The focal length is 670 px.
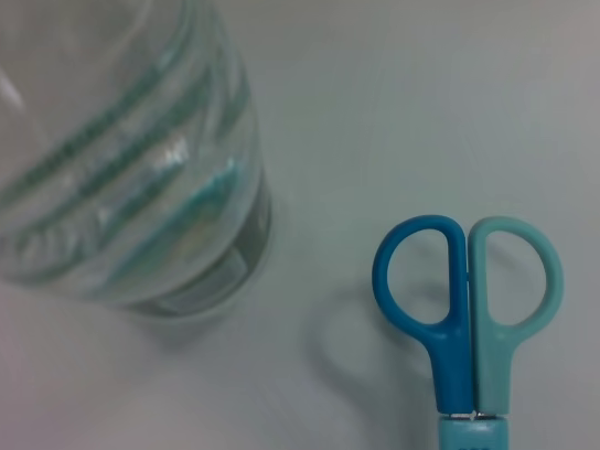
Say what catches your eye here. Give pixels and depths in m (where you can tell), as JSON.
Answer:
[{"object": "bottle", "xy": [98, 143]}, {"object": "scissors", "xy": [467, 320], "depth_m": 0.190}]

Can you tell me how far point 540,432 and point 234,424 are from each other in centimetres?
9.6

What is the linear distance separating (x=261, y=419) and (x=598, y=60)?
0.167 metres

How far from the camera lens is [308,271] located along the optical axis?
22.1 cm

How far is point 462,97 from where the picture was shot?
0.760ft

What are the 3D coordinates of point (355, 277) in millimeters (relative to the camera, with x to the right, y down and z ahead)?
(18, 17, 221)

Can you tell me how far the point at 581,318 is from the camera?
0.713 feet

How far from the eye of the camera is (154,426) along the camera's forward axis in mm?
213

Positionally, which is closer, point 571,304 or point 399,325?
point 399,325

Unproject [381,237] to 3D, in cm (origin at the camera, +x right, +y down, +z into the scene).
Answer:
(2.7, 0.4, 22.3)

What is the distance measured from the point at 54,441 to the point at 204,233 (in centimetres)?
12.4

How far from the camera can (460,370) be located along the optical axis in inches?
7.33

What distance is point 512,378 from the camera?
21.4 cm

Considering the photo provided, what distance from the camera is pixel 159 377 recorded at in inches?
8.50

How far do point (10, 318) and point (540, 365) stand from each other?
171 millimetres

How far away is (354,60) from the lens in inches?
9.24
